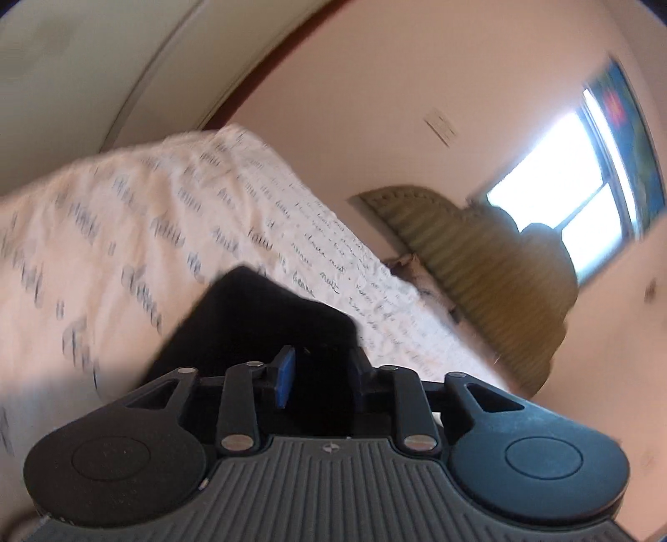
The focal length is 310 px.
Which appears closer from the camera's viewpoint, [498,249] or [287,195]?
[287,195]

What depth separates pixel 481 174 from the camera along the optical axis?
4.510ft

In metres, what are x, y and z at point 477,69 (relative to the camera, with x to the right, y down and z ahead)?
(0.721, -1.034, 1.123)

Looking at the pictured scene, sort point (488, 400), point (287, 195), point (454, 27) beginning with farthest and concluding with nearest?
point (454, 27) > point (287, 195) > point (488, 400)

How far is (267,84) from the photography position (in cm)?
123.4

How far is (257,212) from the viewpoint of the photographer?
398 millimetres

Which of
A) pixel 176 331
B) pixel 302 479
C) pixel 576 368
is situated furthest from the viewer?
pixel 576 368

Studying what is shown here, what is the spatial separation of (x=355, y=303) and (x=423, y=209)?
43.47 inches

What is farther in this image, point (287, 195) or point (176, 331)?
point (287, 195)

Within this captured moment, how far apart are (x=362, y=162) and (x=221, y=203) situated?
3.909 feet

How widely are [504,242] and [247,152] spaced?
1.452 meters

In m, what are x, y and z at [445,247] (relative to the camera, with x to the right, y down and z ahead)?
(0.590, -0.175, 1.514)

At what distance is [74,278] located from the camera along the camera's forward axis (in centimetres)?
13.9

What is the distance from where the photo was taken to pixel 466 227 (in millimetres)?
1463

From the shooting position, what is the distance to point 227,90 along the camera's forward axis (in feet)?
3.705

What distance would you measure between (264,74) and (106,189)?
4.338 feet

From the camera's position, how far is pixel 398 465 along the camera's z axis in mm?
59

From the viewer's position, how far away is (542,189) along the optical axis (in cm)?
139.2

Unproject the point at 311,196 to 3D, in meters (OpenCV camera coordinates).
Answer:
(-0.042, -0.187, 0.668)

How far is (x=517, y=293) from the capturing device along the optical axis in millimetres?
1616

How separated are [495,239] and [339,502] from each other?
1.697 metres

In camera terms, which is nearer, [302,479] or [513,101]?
[302,479]

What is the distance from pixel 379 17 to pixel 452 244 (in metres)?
1.209
